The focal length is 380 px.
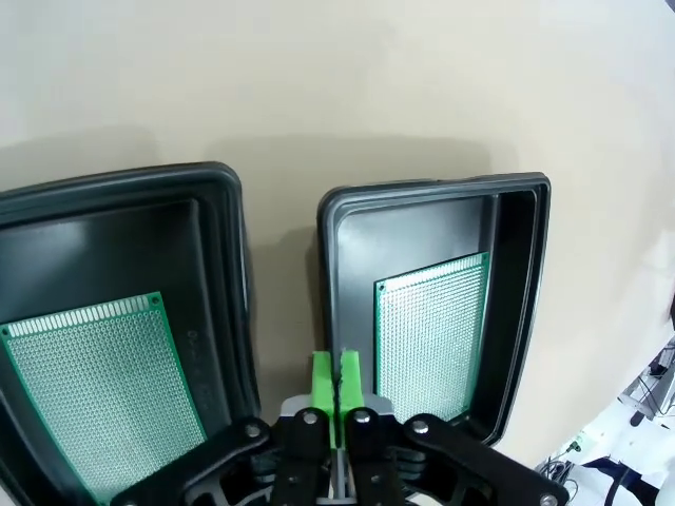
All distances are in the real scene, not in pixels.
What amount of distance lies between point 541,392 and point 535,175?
0.237 m

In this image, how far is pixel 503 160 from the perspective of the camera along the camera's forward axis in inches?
7.99

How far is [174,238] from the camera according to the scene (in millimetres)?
137

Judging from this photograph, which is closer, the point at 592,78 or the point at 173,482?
the point at 173,482

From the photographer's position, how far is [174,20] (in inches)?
4.56

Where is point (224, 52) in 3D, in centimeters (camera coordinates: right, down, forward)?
(-4.4, -8.0, 12.8)

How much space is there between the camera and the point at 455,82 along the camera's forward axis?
175 millimetres

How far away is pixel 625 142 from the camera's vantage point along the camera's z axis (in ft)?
0.885

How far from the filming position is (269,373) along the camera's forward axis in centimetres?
17.5

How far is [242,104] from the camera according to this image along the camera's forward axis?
0.450 feet

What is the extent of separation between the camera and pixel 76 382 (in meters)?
0.133

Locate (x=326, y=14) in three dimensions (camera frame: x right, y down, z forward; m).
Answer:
(-0.005, -0.104, 0.139)

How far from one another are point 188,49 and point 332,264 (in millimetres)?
99

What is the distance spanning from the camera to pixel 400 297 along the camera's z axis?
17.3 centimetres

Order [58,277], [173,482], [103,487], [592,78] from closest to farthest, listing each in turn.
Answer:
1. [173,482]
2. [58,277]
3. [103,487]
4. [592,78]

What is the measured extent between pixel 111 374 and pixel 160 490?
0.303 feet

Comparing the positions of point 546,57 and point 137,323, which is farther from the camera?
point 546,57

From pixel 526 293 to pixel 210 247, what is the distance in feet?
0.520

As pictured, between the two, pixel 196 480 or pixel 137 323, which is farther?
pixel 137 323

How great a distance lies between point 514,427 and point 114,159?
358 mm

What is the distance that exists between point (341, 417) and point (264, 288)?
0.232 ft

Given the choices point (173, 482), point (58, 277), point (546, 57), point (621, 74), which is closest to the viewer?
point (173, 482)

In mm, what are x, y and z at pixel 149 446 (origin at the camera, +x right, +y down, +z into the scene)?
(-93, 93, 155)
